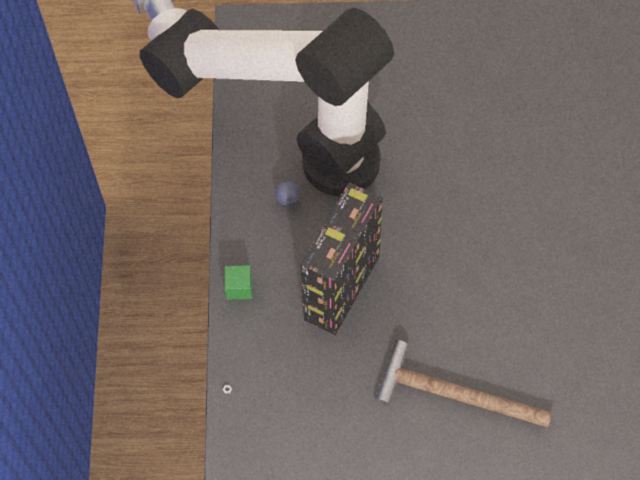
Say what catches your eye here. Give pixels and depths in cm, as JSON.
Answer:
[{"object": "ball", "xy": [287, 193], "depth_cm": 237.0}, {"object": "hammer", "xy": [449, 390], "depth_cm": 221.6}]

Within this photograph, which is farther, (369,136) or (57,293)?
(57,293)

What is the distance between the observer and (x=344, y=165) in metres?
2.311

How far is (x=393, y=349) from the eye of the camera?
2.252 metres

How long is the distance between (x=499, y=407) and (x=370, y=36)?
2.095ft

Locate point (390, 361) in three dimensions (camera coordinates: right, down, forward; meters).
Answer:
(0.117, 0.202, 2.241)

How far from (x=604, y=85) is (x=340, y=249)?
701mm

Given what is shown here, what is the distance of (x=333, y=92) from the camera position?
2.106 meters

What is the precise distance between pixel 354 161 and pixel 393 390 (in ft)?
1.323

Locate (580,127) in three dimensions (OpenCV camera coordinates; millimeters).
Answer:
(478, -206, 2468)

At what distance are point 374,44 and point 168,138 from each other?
1.434 meters

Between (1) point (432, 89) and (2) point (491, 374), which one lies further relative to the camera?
(1) point (432, 89)

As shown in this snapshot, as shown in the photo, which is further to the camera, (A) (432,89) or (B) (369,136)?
(A) (432,89)

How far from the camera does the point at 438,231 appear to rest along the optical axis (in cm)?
237.6

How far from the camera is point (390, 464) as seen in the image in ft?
7.174

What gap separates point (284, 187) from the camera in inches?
93.42

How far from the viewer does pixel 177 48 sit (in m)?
2.280

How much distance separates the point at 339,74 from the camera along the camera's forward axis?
2067 mm
